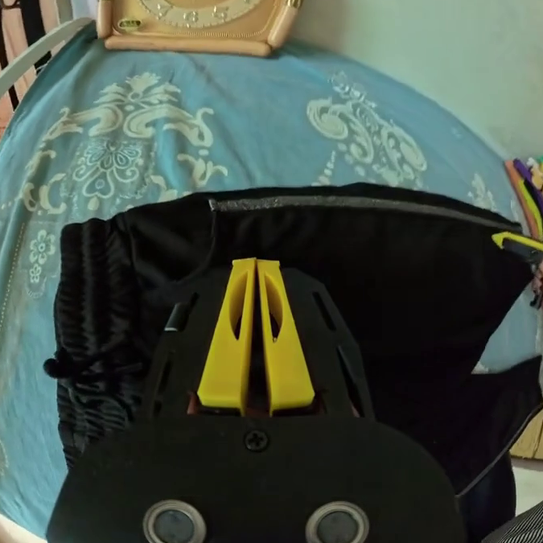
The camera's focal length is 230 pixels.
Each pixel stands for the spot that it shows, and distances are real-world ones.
The spot at (240, 217) is how far from the spot at (104, 145)?

About 164 mm, straight-line.

Is the camera more than 300 mm away from the spot at (110, 269)? Reply YES or NO.

NO

How far is the spot at (240, 217) from me, looking through this camera?

The depth is 161 mm.

